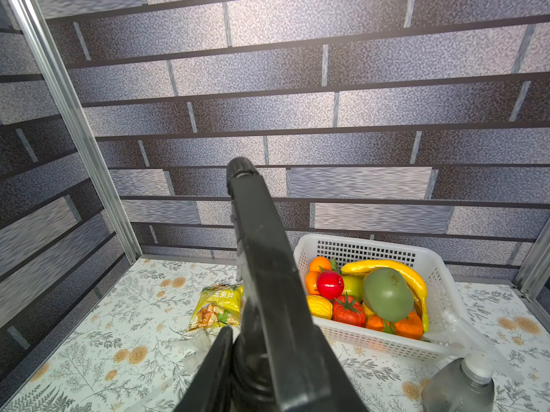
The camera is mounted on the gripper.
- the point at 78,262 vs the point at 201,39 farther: point at 78,262
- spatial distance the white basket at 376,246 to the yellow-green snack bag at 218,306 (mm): 438
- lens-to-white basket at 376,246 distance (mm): 631
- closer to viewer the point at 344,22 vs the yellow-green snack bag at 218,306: point at 344,22
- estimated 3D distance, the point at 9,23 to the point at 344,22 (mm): 709
